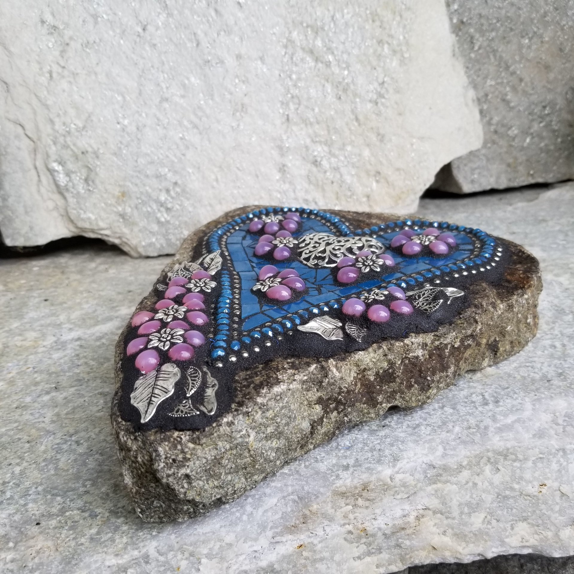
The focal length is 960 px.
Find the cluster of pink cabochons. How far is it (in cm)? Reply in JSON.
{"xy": [157, 325], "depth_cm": 40.8}
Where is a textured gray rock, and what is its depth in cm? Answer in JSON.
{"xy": [314, 392], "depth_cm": 39.4}
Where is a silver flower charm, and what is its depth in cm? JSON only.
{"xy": [166, 338], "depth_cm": 39.7}
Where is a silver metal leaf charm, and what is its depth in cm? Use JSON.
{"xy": [154, 389], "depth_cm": 37.3}
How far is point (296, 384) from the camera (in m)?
0.39
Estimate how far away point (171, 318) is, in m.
0.41
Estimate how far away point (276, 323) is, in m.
0.41
